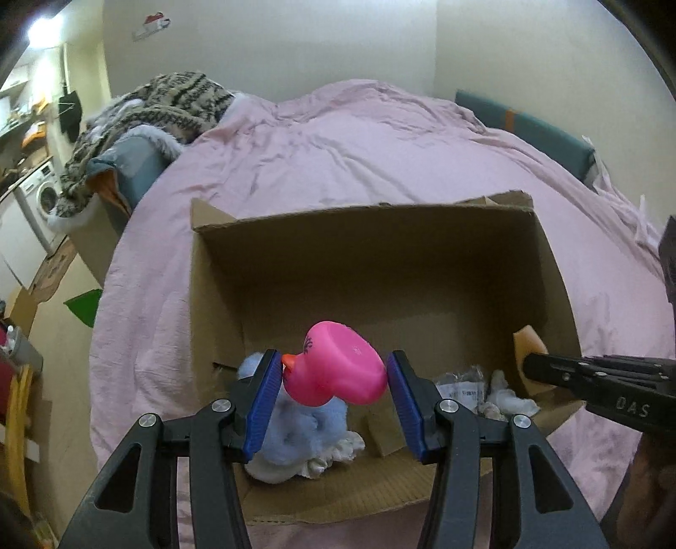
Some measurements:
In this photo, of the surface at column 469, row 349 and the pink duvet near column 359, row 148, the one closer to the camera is the surface at column 469, row 349.
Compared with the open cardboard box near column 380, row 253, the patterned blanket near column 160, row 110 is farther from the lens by 180 millimetres.
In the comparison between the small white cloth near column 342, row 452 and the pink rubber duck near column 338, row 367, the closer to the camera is the pink rubber duck.
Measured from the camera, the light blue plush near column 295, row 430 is 139 millimetres away.
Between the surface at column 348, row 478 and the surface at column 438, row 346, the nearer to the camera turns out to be the surface at column 348, row 478.
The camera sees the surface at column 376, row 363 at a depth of 111 millimetres.
